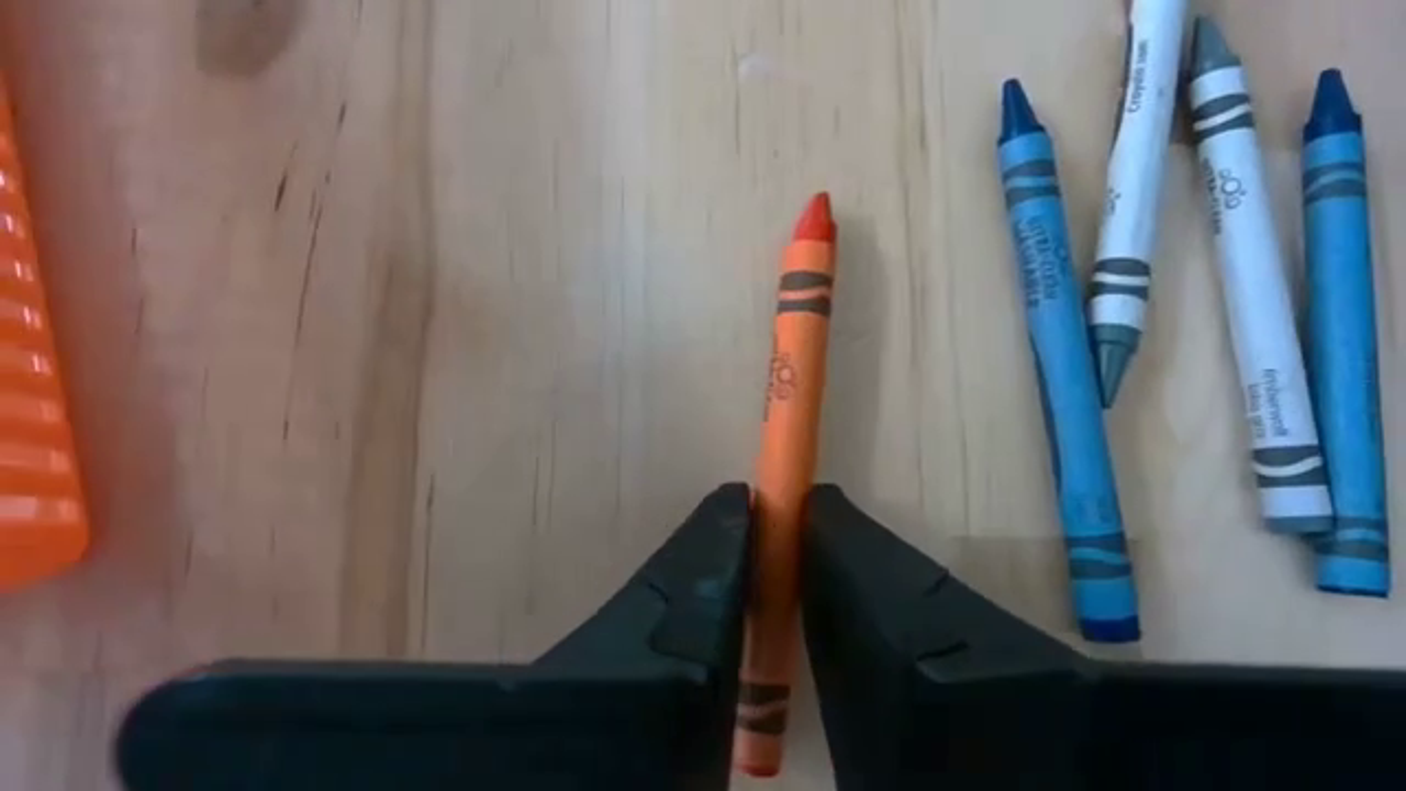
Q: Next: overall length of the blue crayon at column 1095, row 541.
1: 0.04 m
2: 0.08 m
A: 2: 0.08 m
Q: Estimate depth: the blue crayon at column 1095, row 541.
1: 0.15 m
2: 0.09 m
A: 2: 0.09 m
